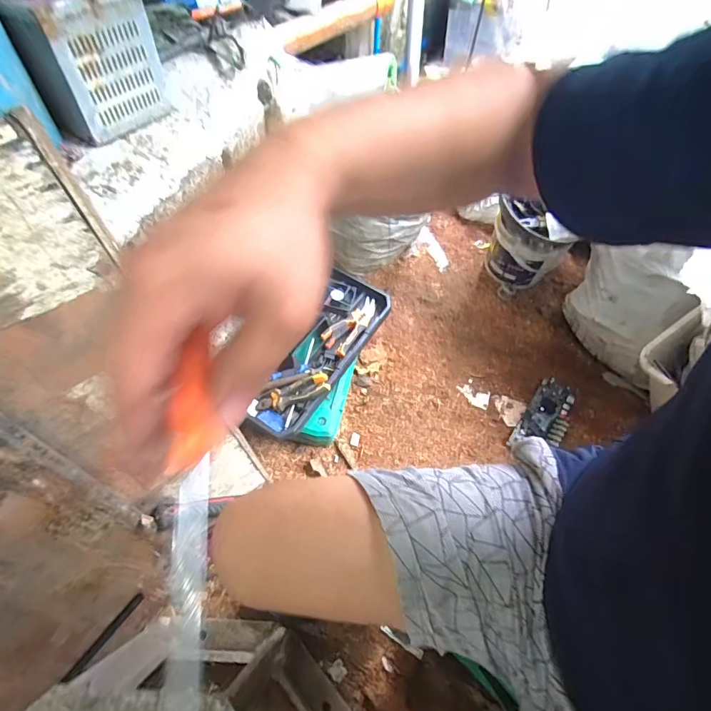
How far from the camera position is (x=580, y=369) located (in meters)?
1.042

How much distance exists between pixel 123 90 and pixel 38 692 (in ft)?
2.904

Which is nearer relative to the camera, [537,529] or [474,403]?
[537,529]

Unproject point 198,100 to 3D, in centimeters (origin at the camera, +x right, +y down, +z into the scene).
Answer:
(-26.7, -43.4, 70.2)

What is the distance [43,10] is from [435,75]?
7.033ft

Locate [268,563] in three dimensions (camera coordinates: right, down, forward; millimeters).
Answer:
(-71, 168, 334)

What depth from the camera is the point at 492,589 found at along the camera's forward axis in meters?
0.359

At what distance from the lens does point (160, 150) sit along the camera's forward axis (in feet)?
2.051

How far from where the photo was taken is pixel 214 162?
72.4 cm

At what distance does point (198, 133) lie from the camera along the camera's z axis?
69.0 centimetres

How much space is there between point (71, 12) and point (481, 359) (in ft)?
3.200

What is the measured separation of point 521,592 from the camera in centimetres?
35.8

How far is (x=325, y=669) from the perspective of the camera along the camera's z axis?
0.689 m

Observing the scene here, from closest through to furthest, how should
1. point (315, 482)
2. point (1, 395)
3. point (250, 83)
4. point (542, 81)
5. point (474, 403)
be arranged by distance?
point (542, 81), point (315, 482), point (1, 395), point (250, 83), point (474, 403)

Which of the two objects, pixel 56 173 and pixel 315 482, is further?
pixel 56 173

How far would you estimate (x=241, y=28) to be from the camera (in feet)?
2.769

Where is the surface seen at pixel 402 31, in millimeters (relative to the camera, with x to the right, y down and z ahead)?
(246, -1707, 2173)

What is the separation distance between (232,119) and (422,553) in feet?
2.577

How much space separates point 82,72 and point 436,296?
0.849m

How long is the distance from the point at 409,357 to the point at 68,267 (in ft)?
2.508

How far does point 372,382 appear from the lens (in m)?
1.021

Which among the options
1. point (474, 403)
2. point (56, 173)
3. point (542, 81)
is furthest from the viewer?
point (474, 403)

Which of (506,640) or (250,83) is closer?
(506,640)
